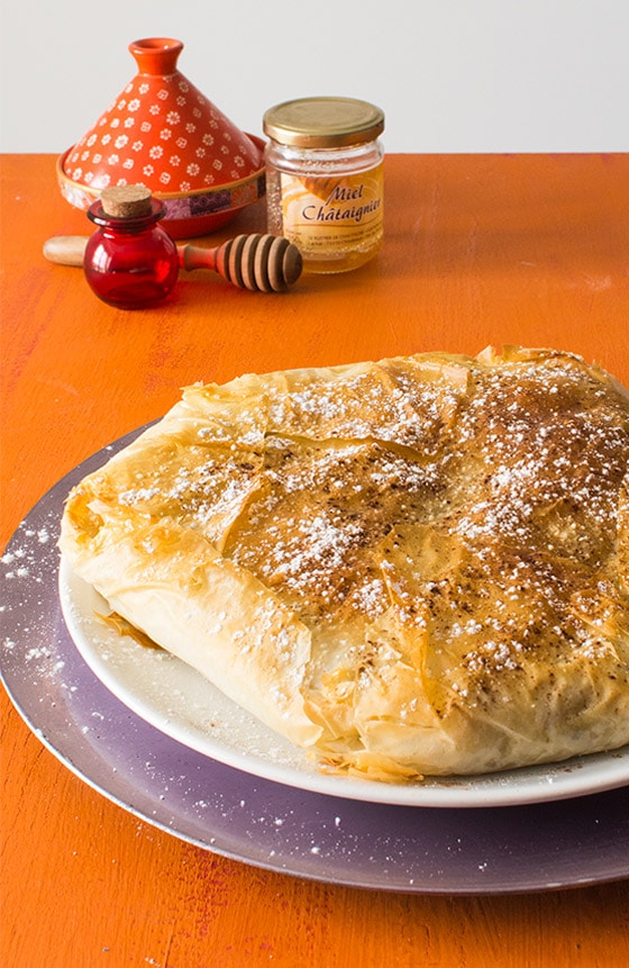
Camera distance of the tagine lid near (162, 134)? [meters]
~1.012 metres
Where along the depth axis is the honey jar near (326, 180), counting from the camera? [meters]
~0.963 metres
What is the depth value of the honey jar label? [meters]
~0.976 metres
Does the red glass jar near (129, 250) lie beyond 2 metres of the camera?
no
